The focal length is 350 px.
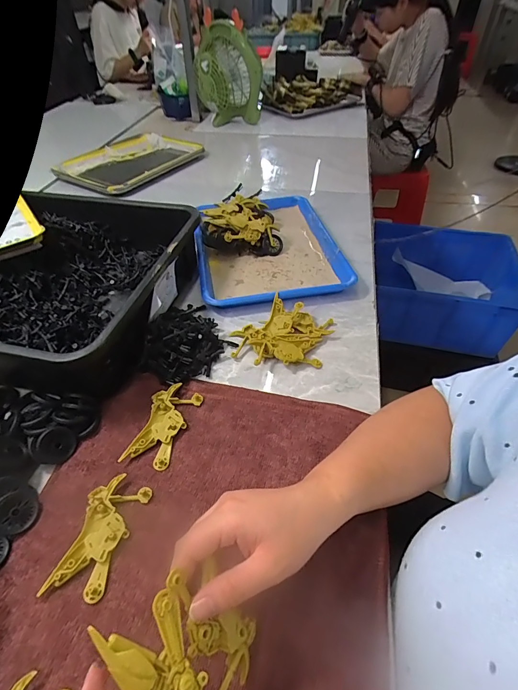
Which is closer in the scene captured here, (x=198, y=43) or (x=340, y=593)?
(x=340, y=593)

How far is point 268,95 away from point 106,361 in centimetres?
135.1

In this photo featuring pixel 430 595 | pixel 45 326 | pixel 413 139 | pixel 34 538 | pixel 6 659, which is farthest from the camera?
pixel 413 139

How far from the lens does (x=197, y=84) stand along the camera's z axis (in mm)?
1184

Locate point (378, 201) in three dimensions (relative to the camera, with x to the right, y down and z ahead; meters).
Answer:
(0.684, -0.818, 2.024)

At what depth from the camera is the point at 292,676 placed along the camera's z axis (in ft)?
0.858

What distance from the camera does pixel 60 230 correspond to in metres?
0.617

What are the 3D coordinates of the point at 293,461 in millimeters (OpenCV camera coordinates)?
(37, 126, 383)

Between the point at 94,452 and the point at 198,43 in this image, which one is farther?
the point at 198,43

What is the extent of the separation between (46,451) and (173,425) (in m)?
0.132

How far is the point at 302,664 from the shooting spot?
266 millimetres

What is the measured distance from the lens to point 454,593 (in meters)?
0.230

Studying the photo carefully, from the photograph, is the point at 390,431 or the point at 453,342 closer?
the point at 390,431

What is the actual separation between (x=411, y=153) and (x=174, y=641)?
76.59 inches

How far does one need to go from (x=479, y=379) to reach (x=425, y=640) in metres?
0.207

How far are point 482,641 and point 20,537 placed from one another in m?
0.373

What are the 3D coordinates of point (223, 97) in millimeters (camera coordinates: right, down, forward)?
(-117, -825, 1182)

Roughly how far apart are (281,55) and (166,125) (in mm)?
639

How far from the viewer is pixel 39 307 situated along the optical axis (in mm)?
523

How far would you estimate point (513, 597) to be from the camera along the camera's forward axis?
199 mm

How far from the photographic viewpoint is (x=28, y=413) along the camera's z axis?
399 millimetres

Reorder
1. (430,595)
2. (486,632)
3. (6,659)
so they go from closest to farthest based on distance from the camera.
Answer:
1. (486,632)
2. (430,595)
3. (6,659)

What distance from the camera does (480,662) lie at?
199 millimetres
